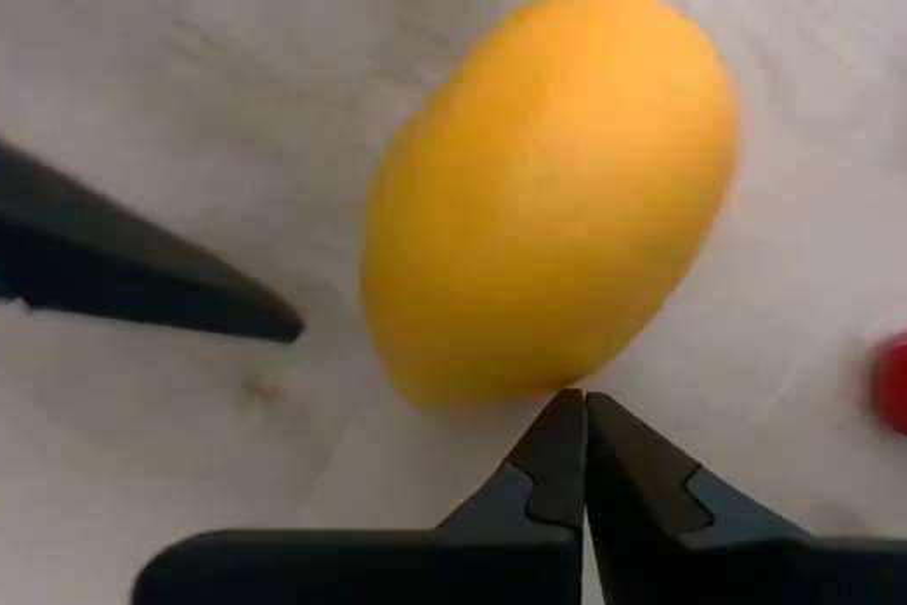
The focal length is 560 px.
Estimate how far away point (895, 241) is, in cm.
12.7
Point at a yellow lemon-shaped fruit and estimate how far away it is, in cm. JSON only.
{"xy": [550, 182], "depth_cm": 7.8}
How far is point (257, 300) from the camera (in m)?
0.089
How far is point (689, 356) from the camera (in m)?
0.127
